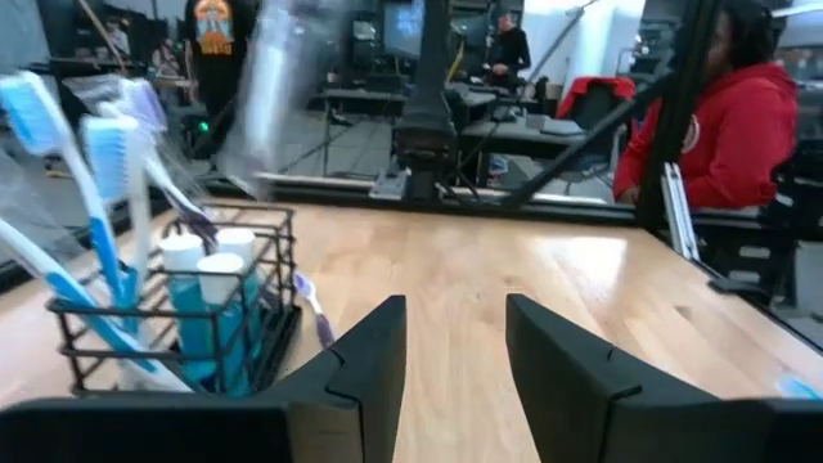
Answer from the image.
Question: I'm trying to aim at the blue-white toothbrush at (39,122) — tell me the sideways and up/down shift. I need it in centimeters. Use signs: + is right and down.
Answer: [-16.6, -4.1]

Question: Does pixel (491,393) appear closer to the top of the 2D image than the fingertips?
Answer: no

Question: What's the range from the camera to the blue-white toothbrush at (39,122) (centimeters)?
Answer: 17.0

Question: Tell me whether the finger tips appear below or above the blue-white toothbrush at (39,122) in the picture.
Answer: below

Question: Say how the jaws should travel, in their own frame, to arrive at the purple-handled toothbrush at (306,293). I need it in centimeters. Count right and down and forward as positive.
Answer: [-11.4, 13.1, 25.6]

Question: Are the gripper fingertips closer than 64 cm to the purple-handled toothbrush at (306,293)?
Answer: yes

